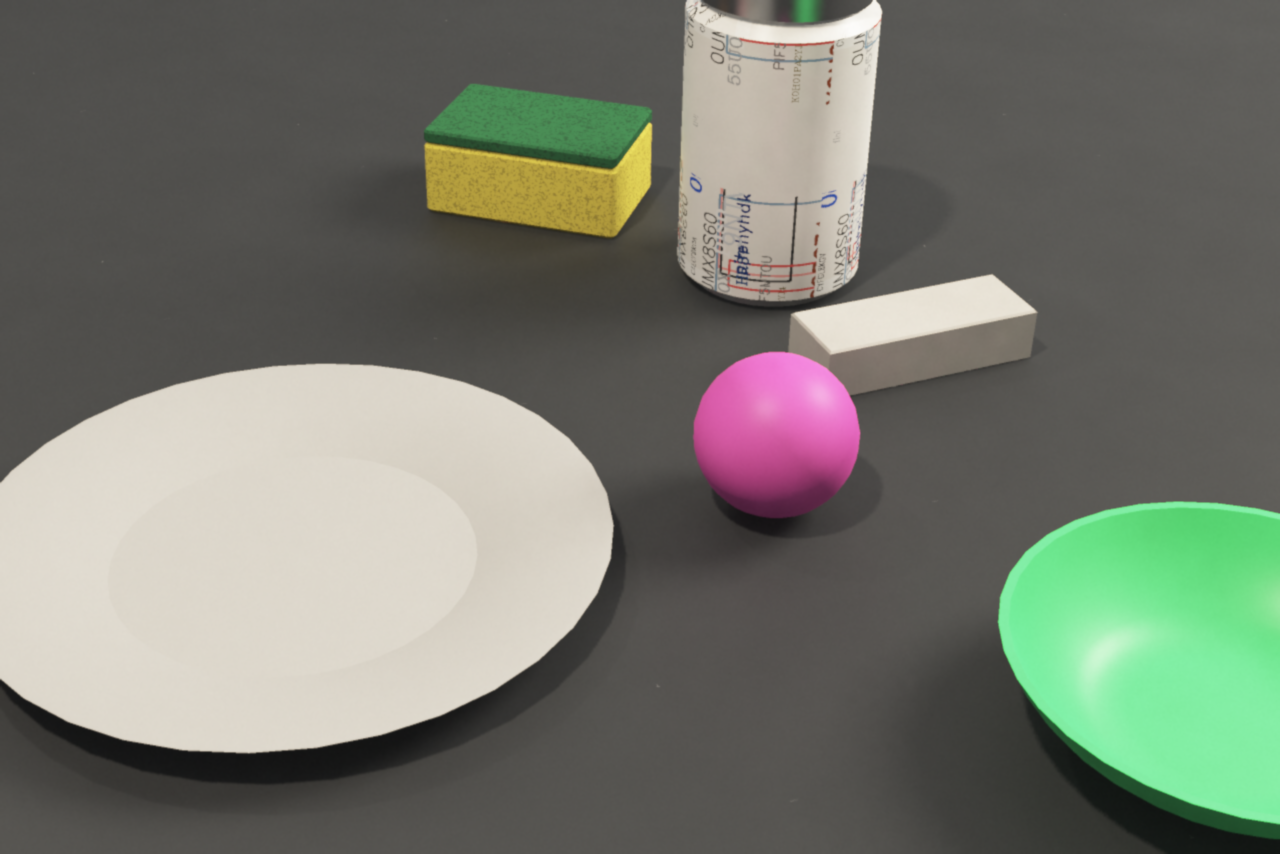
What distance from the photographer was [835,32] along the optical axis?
0.692 m

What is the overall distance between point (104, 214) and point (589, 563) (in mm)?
354

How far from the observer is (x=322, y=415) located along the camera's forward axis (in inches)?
26.01

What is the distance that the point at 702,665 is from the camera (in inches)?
22.19

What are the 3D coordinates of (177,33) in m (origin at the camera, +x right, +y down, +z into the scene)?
(-0.256, -0.218, 1.005)

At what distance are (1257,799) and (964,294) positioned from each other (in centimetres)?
26.6

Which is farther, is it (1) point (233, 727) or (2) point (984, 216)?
(2) point (984, 216)

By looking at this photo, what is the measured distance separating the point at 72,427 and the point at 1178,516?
39.3cm

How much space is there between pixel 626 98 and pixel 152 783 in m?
0.520

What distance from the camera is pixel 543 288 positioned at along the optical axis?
2.513 feet

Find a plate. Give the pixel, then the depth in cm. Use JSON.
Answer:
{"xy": [293, 557], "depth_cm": 59.9}

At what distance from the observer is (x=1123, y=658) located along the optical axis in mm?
564

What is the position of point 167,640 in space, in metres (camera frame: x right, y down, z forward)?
(-0.147, 0.066, 0.563)

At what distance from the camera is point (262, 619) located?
1.877 ft

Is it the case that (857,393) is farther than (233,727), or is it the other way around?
(857,393)

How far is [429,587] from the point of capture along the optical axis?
1.927 feet

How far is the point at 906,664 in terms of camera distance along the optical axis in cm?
56.6

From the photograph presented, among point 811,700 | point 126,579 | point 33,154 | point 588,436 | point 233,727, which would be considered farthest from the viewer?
point 33,154

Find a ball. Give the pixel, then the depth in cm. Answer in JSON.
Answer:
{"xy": [776, 435], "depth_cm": 59.3}
